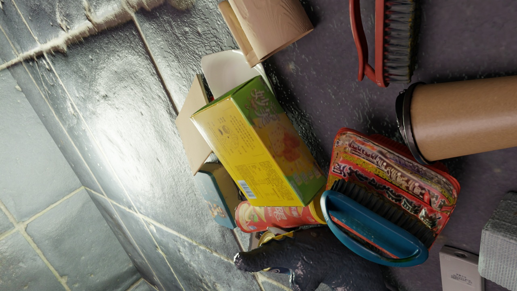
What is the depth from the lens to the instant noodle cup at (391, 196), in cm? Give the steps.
Edge pixels: (331, 151), (453, 210)
Actual span parallel to the image plane: about 18.7 cm
Span in the image = sqrt((453 - 331)^2 + (210 - 151)^2) = 136 px
Focal length: about 370 px
Depth = focal length * actual span / span in the image = 370 * 18.7 / 136 = 50.9 cm
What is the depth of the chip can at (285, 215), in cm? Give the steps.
Edge pixels: (235, 215), (320, 206)
Actual span parallel to the image plane: about 16.3 cm
Span in the image = sqrt((320 - 235)^2 + (215 - 206)^2) = 85 px
Depth = focal length * actual span / span in the image = 370 * 16.3 / 85 = 71.0 cm
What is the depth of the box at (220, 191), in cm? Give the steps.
Edge pixels: (205, 163), (236, 226)
Actual span parallel to the image plane: about 17.5 cm
Span in the image = sqrt((236 - 205)^2 + (226 - 163)^2) = 70 px
Depth = focal length * actual span / span in the image = 370 * 17.5 / 70 = 92.5 cm
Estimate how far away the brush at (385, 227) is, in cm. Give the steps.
Edge pixels: (320, 198), (427, 259)
Actual span parallel to the image plane: about 15.2 cm
Span in the image = sqrt((427 - 320)^2 + (259 - 198)^2) = 123 px
Depth = focal length * actual span / span in the image = 370 * 15.2 / 123 = 45.7 cm
